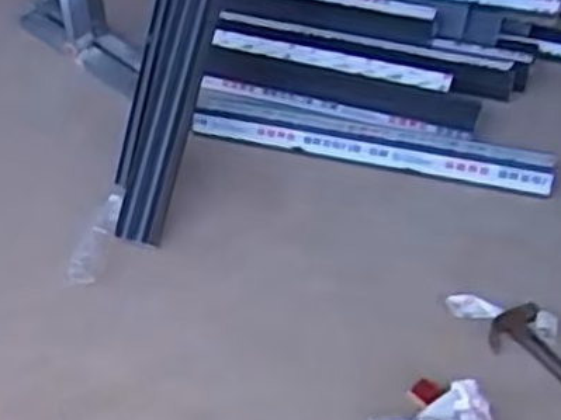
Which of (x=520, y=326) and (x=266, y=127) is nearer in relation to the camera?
(x=520, y=326)

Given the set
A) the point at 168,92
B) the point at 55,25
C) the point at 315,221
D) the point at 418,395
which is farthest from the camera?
the point at 55,25

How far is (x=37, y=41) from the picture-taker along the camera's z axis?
6.984ft

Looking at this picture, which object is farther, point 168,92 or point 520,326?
point 168,92

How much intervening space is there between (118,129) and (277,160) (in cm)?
35.8

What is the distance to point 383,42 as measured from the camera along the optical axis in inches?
78.75

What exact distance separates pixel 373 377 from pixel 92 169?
0.741 meters

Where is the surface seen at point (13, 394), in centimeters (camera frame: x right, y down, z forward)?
(-42.9, 29.8, 146.9)

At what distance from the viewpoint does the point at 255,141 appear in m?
1.861

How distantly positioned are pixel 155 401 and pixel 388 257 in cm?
48.1

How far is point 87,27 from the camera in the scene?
1983 millimetres

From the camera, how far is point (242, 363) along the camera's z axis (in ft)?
4.904

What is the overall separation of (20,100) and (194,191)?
1.799 ft

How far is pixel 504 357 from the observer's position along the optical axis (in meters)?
1.523

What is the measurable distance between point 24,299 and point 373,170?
0.701 metres

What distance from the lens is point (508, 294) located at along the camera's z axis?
160.2 centimetres

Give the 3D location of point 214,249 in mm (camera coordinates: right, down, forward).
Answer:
(-118, 70, 1652)

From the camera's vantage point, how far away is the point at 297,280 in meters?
1.601

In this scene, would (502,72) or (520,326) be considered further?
(502,72)

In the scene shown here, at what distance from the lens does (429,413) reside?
138.9cm

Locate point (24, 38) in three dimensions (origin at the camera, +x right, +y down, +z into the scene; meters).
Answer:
(-0.607, -0.408, 2.132)

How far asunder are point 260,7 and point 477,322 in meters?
0.870

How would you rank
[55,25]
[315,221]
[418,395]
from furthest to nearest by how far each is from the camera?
[55,25] > [315,221] > [418,395]
